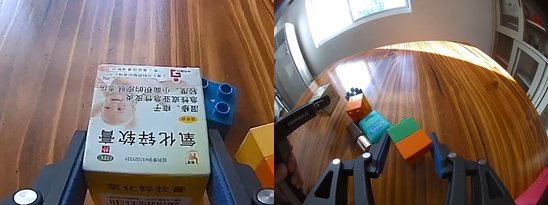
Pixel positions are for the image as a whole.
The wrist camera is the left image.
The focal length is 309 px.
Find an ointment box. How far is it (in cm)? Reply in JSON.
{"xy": [148, 125], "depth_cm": 10.7}
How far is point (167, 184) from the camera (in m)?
0.10
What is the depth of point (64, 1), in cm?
29.3
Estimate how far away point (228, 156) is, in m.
0.10
